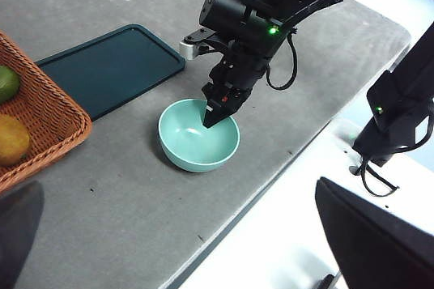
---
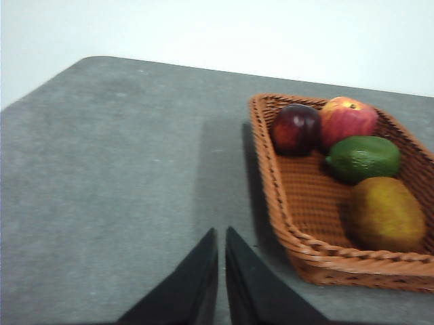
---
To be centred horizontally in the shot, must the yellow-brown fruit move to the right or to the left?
left
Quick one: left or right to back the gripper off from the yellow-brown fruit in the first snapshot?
right
